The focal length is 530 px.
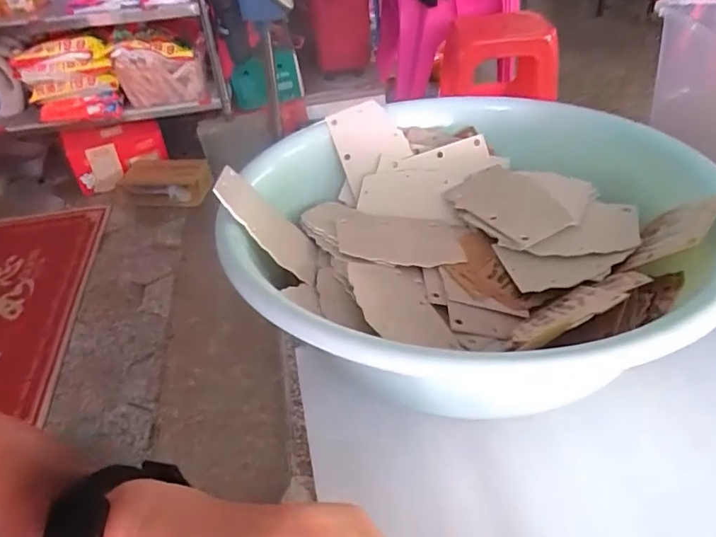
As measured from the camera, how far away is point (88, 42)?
175.2 centimetres

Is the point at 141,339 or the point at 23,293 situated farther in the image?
the point at 23,293

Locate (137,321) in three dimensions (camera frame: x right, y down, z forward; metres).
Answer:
(-0.610, 0.146, 1.471)

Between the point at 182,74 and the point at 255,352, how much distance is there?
1.07 metres

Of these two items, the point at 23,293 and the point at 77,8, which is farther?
the point at 77,8

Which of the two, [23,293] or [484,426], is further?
[23,293]

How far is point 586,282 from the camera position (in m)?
0.33

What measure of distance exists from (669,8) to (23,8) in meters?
2.18

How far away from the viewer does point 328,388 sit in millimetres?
320

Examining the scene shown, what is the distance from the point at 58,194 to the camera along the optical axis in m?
2.26

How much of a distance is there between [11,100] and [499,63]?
5.889 feet

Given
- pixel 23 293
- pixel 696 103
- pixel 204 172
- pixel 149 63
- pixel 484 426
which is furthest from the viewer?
pixel 204 172

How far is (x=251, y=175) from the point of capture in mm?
363

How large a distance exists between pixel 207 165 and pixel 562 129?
1830mm

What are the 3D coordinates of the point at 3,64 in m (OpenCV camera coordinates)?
(-1.306, -0.750, 1.912)

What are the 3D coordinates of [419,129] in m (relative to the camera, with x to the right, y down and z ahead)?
(0.053, -0.120, 0.454)

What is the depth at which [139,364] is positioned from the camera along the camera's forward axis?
138.2cm

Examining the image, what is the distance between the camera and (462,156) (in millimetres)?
417

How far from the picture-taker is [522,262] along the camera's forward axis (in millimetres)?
352

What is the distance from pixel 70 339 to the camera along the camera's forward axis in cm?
149.5

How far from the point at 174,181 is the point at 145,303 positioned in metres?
0.64

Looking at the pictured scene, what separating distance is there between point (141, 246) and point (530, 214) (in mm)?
1710

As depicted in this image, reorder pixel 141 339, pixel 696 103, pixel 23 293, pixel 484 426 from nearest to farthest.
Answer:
pixel 484 426
pixel 696 103
pixel 141 339
pixel 23 293
